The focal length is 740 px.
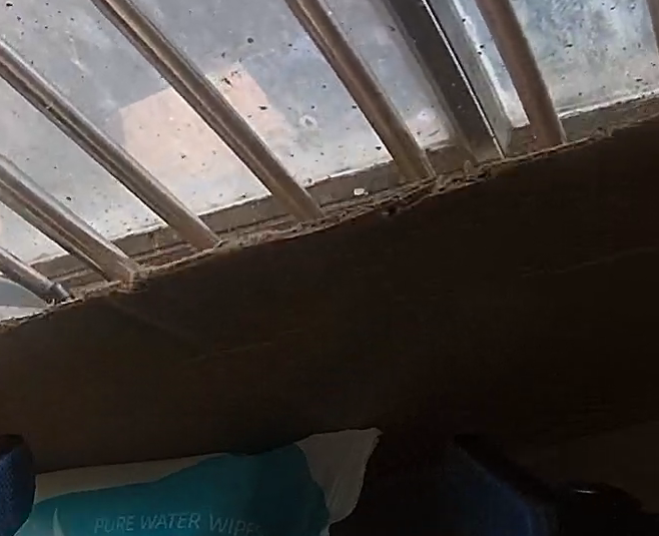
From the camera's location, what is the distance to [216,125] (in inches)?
22.52

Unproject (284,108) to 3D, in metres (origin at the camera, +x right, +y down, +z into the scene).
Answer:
(-0.037, -0.137, 0.630)

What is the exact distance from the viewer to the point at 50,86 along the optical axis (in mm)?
578

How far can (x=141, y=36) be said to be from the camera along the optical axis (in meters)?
0.517

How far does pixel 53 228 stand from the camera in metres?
0.715

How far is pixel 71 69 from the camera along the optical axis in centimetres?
57.9

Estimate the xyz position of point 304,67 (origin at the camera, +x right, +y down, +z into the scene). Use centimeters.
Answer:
(-1.8, -16.4, 59.4)

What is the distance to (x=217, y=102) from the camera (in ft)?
1.864

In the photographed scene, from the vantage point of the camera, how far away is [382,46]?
557 millimetres

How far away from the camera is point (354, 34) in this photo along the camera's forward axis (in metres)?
0.545

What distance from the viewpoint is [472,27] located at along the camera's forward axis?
556mm
